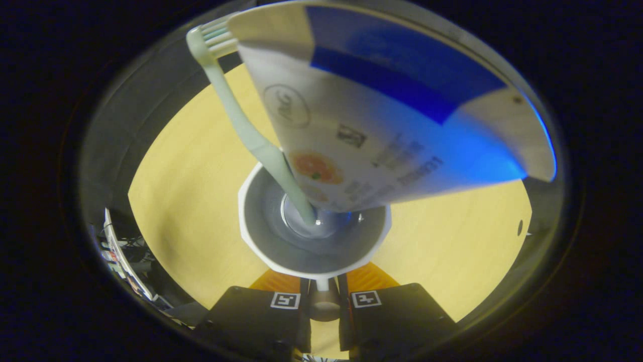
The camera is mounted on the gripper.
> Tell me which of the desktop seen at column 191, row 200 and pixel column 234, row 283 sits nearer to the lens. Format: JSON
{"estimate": "pixel column 234, row 283"}
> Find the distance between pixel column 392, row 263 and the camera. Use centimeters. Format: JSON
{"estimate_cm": 19.9}
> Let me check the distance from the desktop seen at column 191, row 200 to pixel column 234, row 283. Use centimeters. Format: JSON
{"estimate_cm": 18.5}
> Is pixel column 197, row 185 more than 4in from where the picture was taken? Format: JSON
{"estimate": true}
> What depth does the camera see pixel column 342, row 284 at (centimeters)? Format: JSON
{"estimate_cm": 7.6}
